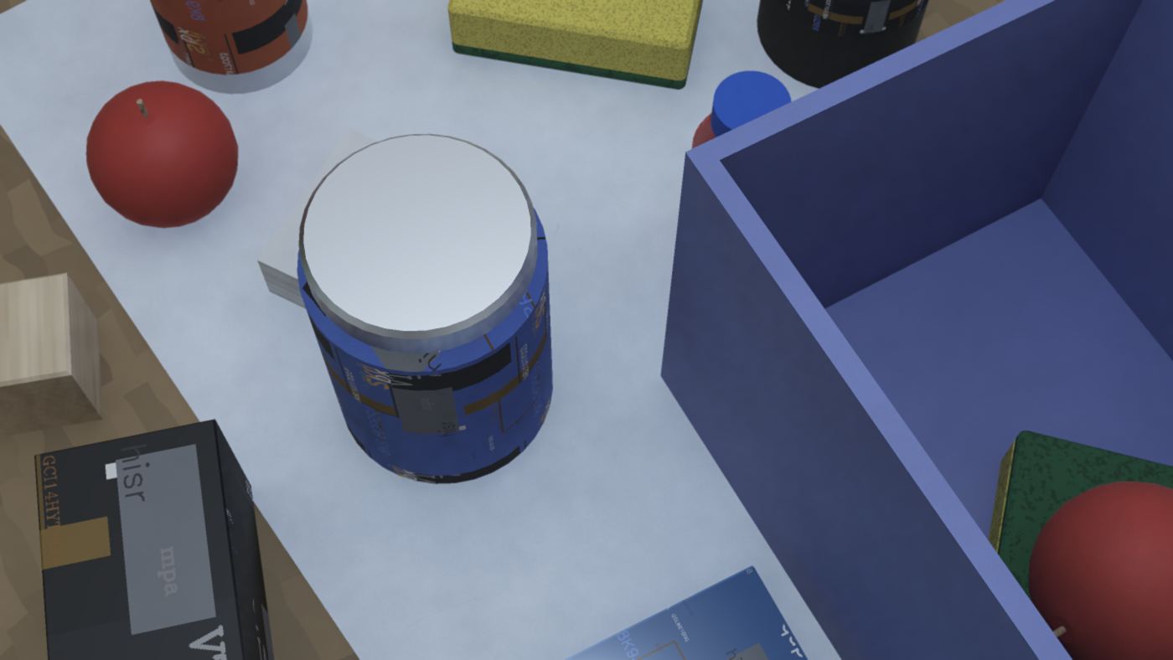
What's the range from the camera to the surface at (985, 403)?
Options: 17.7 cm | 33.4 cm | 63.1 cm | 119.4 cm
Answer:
63.1 cm
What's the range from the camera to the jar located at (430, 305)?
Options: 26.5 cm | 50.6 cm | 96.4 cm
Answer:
50.6 cm
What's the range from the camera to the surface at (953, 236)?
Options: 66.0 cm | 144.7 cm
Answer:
66.0 cm
